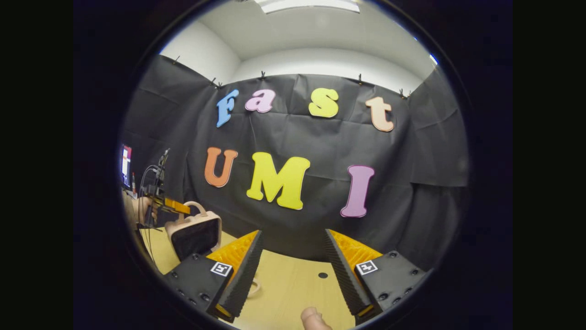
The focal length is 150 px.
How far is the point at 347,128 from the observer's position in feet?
2.559

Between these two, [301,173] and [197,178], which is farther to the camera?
[197,178]

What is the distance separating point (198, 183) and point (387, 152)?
139.7 cm

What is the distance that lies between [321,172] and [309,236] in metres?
0.414

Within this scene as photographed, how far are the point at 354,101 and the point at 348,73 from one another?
0.489 m

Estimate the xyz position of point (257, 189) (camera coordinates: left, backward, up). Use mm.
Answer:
(196, -890, -71)

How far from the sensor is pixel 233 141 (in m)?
1.032

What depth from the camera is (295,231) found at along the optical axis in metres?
0.812

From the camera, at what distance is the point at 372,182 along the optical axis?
722 mm

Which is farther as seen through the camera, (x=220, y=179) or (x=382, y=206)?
(x=220, y=179)

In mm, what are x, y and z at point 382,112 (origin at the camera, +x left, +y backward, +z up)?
(-582, -733, 475)

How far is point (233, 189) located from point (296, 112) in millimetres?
709

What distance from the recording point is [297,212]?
0.812 m

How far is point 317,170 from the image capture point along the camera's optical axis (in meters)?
0.795

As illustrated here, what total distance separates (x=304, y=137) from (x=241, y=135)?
0.476 meters

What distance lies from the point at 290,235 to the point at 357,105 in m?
0.993

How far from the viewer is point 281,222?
831 millimetres

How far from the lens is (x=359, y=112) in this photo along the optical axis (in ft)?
2.539

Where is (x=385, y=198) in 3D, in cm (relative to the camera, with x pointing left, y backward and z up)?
(-53.3, -71.7, -12.5)

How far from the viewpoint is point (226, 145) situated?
3.429ft
